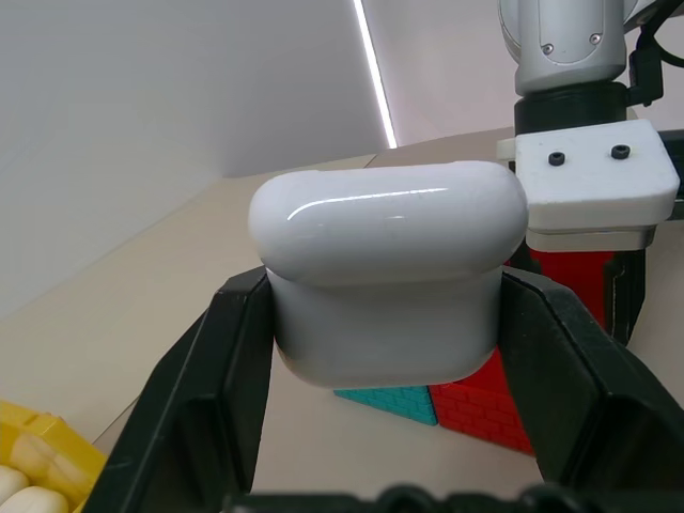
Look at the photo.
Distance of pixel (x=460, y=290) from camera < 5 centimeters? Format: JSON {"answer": false}
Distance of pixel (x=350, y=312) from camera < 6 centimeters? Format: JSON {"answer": false}
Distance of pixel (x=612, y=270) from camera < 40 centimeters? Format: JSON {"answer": true}
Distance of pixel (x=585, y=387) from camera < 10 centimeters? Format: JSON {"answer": true}
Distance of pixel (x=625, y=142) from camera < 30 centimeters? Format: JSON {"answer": true}
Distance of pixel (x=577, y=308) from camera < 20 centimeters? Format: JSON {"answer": true}
